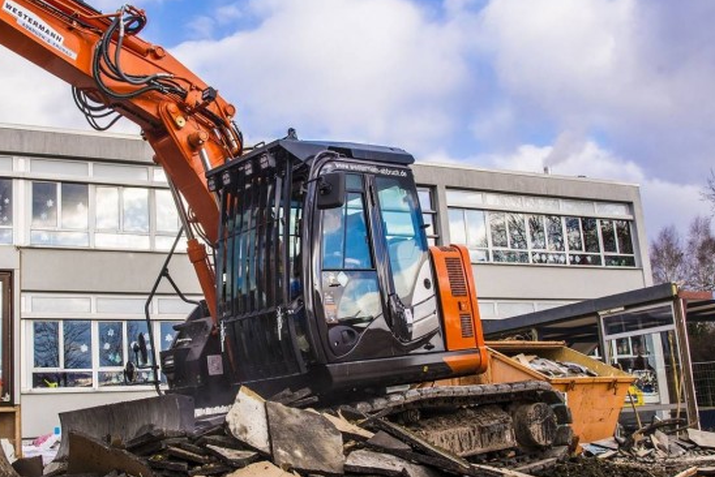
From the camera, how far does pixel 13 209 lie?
21.8 m

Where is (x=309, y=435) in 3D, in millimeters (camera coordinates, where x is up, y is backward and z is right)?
(-1461, -6552, -358)

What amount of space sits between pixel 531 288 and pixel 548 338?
7700 mm

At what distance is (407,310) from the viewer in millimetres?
8497

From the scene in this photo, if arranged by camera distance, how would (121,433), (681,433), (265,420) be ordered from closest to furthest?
(265,420), (121,433), (681,433)

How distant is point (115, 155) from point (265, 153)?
15.7 metres

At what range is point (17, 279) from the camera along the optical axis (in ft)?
65.3

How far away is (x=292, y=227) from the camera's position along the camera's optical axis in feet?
26.5

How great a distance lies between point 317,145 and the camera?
27.5 feet

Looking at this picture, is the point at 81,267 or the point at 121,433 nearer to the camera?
the point at 121,433

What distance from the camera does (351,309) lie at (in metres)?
8.08

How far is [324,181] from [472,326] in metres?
2.31

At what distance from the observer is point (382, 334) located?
8.24 meters

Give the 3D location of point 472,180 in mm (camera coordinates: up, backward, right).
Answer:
(1979, -31115, 3875)

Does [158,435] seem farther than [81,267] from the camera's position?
No

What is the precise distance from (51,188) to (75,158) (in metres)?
1.01

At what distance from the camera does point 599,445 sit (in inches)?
536

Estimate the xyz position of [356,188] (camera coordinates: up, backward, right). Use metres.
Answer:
(0.47, -8.40, -0.02)

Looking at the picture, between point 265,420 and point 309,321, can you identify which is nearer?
point 265,420

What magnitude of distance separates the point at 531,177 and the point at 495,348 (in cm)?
1936

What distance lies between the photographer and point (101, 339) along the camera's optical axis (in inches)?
849

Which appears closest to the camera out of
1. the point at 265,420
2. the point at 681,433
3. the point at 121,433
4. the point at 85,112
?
the point at 265,420

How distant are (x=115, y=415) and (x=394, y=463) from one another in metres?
2.78
